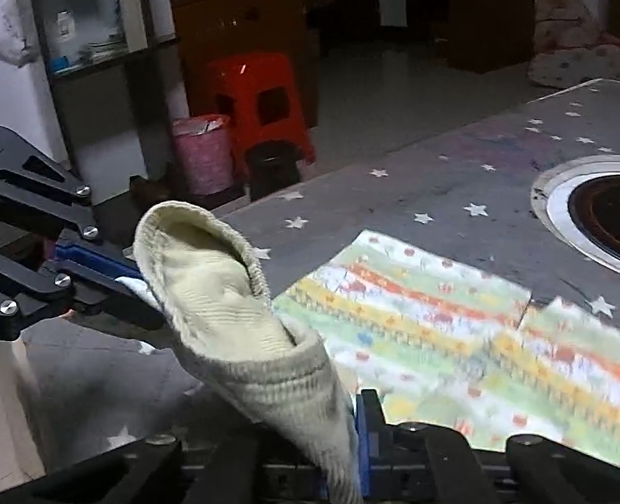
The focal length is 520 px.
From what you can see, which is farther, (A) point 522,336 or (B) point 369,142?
(B) point 369,142

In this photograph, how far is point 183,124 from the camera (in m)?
1.988

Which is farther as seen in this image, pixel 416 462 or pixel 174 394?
pixel 174 394

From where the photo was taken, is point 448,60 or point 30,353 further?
point 448,60

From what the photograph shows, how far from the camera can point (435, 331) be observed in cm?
35.0

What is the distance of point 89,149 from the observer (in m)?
1.953

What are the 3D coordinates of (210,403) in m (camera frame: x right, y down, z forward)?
(-0.065, 0.098, 0.326)

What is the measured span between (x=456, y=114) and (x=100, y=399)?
2854 millimetres

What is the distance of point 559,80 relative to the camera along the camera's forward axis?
10.229 ft

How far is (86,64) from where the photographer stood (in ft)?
5.298

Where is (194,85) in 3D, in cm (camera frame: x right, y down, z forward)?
(-51.1, -73.2, 218.4)

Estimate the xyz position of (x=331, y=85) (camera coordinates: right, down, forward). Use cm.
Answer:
(14.7, -119.2, 361.6)

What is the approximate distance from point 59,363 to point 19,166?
0.201 m

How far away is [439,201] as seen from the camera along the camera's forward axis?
1.749 ft

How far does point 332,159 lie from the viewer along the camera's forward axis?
2.406m

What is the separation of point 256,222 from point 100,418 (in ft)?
0.877

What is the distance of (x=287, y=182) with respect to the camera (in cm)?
211.1

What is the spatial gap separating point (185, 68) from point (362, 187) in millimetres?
1817

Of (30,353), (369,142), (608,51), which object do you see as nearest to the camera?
(30,353)

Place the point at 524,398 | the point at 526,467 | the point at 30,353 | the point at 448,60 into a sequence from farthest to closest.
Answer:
the point at 448,60
the point at 30,353
the point at 524,398
the point at 526,467

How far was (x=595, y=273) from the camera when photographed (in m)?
0.399

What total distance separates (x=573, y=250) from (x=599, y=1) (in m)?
4.097

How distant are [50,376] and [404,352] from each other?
26.8 cm
